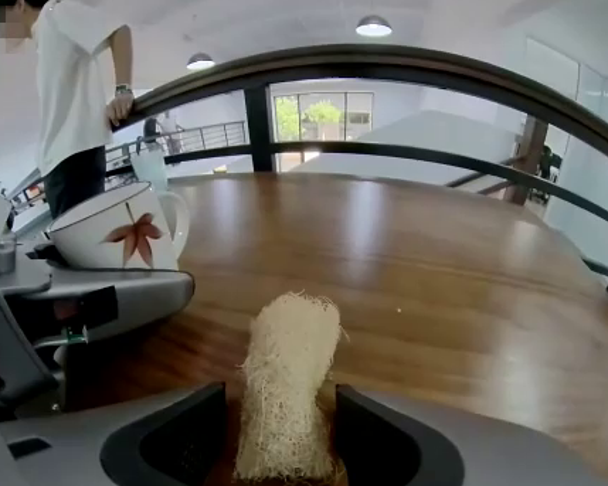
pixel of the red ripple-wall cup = No red ripple-wall cup visible.
the scrubber vs the spot at pixel (387, 298) closest = The scrubber.
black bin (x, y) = Not in view.
distance camera to the cup located at (114, 230) = 0.10m.
